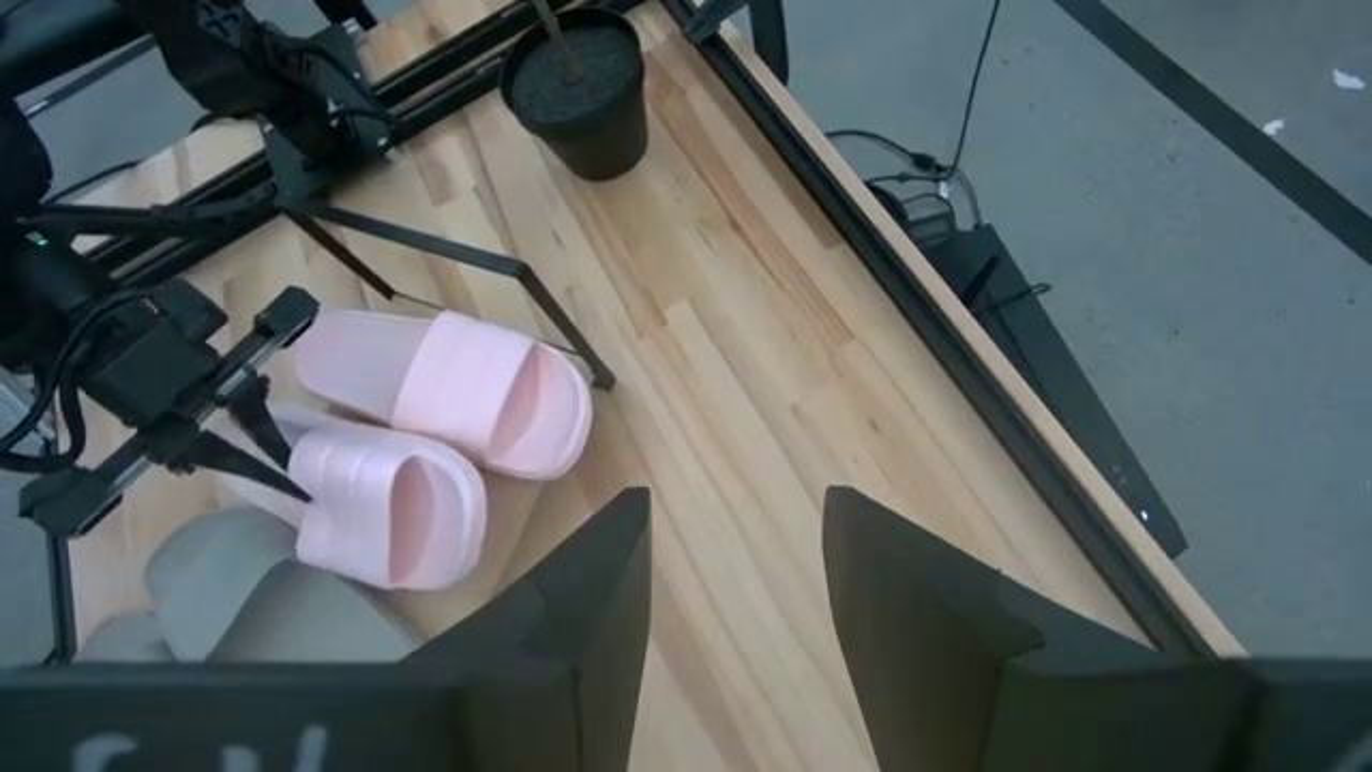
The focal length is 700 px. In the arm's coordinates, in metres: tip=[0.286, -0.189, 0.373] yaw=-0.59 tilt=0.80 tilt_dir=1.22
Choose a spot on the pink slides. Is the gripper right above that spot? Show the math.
Pink slides: at (455, 382)
Where the gripper would land: (839, 650)
Offset right in the picture ~ -0.236 m
Offset up in the picture ~ 0.168 m
Picture right, in the arm's axes = (cos(yaw), sin(yaw)) = (cos(-0.59), sin(-0.59)) = (0.831, -0.556)
Picture up, in the arm's axes = (-sin(yaw), cos(yaw)) = (0.556, 0.831)
Move = offset right * picture right + offset up * picture up = -0.236 * (0.831, -0.556) + 0.168 * (0.556, 0.831) = (-0.103, 0.271) m
Target = tip + move = (0.286, -0.189) + (-0.103, 0.271) = (0.183, 0.082) m
Distance to move = sqrt((-0.103)**2 + 0.271**2) = 0.290 m
Lined up (within 0.02 m)? 0.290 >= 0.02, so no
